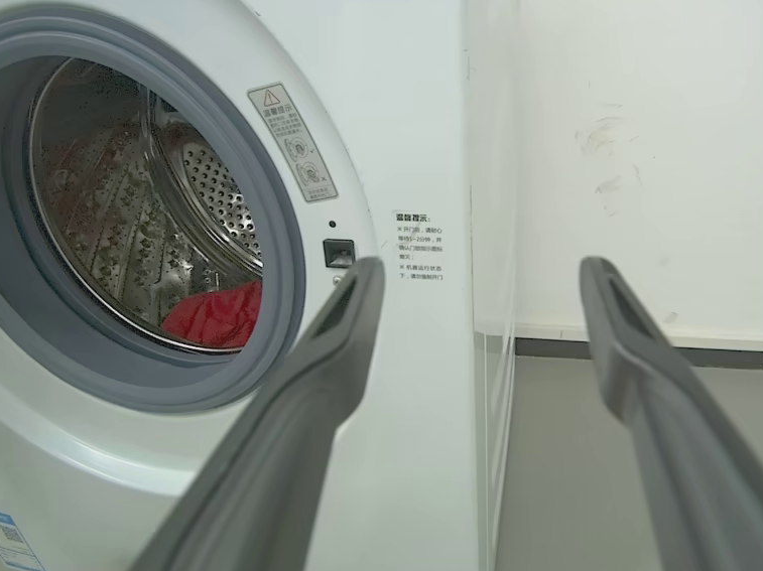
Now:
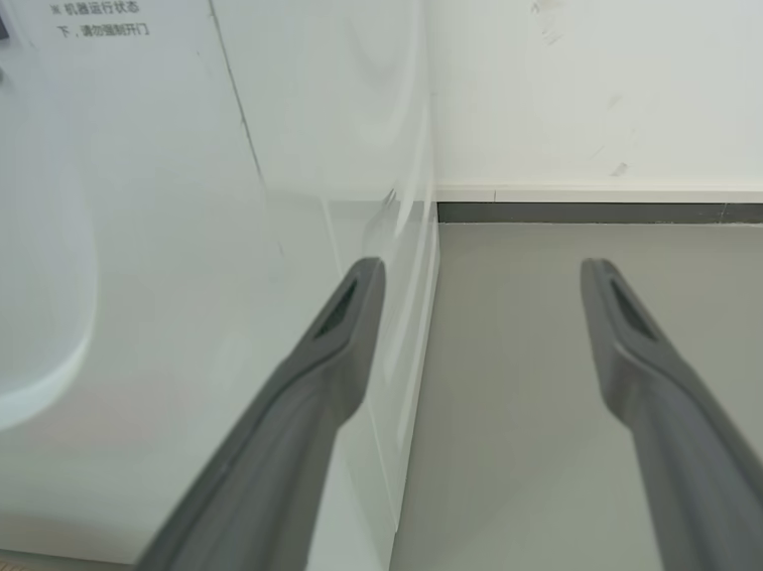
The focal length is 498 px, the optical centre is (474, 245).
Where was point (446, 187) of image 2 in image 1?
[523, 326]
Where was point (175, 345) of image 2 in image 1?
[393, 437]
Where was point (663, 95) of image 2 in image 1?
[706, 259]
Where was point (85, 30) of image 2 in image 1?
[412, 276]
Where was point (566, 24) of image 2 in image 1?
[624, 203]
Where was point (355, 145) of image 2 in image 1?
[494, 313]
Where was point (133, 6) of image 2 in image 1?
[438, 268]
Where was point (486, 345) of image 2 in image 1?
[556, 468]
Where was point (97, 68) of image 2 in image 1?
[410, 291]
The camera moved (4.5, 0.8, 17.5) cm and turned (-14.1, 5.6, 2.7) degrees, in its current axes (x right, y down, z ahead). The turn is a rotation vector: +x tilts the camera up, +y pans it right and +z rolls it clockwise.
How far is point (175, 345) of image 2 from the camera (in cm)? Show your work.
In image 1: (393, 437)
Lens distortion: small
Corrected for the turn = (393, 437) rotated by (14.1, -5.6, -2.7) degrees = (355, 313)
Parallax in x = 355 − 175 = 180 px
Pixels from centre = 355 − 474 = -119 px
Depth = (focal length × move right − pixels from centre × move ahead) ÷ parallax = (498 × 4.5 − (-119) × 17.5) ÷ 180 = (2241 − (-2082.5)) ÷ 180 = 4323.5 ÷ 180 = 24.0 cm
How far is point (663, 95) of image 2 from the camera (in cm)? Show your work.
In image 1: (706, 259)
Lens distortion: small
Corrected for the turn = (706, 259) rotated by (14.1, -5.6, -2.7) degrees = (652, 127)
Parallax in y = 127 − 95 = 32 px
Pixels from centre = 127 − 245 = -118 px
Depth = (focal length × move down − pixels from centre × move ahead) ÷ parallax = (498 × 0.8 − (-118) × 17.5) ÷ 32 = (398.4 − (-2065)) ÷ 32 = 2463.4 ÷ 32 = 77.0 cm
